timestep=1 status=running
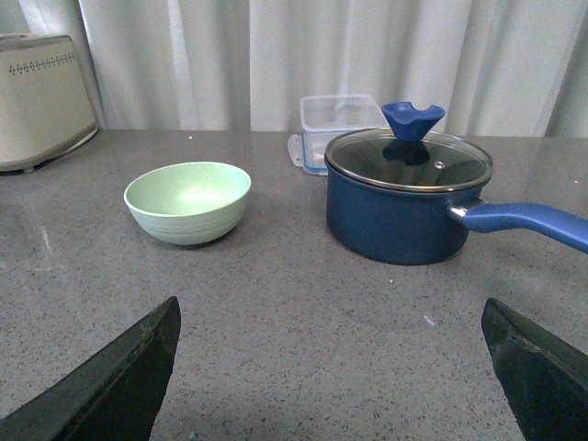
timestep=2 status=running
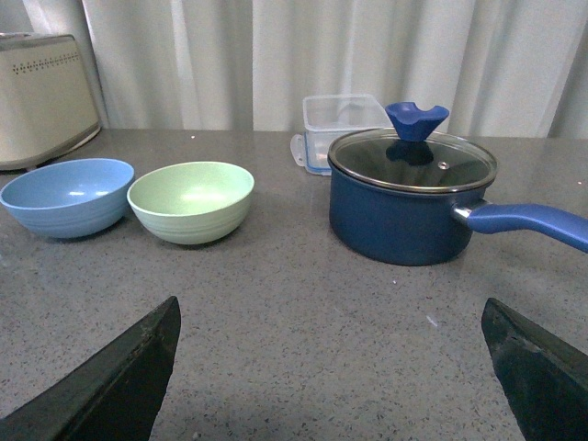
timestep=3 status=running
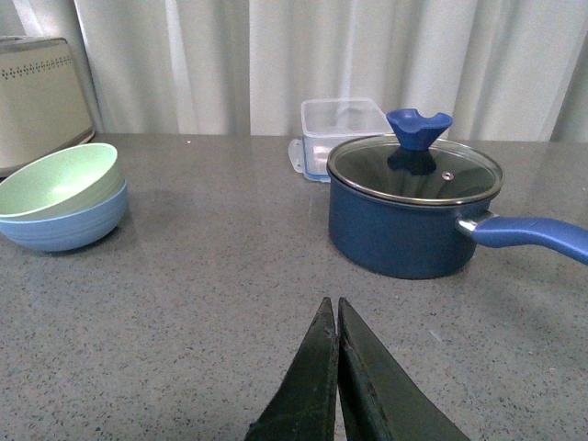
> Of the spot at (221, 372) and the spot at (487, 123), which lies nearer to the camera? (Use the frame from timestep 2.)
spot at (221, 372)
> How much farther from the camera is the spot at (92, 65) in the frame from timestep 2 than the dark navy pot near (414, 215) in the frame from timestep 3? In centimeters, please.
39
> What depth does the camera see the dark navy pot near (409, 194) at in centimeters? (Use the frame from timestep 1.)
31
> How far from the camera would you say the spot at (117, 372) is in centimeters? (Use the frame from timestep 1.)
7
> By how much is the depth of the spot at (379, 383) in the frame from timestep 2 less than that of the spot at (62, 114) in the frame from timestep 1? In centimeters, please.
37
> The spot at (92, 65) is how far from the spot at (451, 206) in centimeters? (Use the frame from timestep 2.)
70
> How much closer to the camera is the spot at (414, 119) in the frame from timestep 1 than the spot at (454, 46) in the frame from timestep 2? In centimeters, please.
30
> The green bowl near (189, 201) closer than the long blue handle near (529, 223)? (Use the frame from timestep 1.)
no
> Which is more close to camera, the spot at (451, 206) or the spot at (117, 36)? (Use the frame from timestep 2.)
spot at (451, 206)
